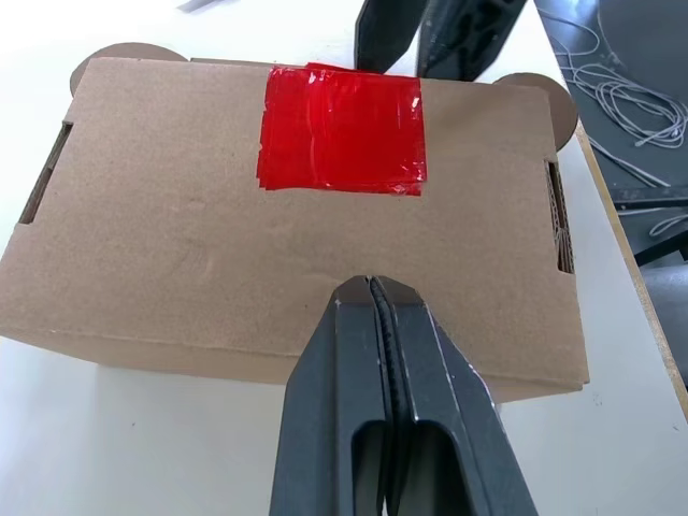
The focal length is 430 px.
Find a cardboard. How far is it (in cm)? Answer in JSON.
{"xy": [152, 258], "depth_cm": 10.2}
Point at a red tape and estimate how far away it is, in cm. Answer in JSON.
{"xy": [342, 129], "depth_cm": 11.9}
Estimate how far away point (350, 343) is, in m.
0.076
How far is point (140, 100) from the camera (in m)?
0.120
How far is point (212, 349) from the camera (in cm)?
9.6
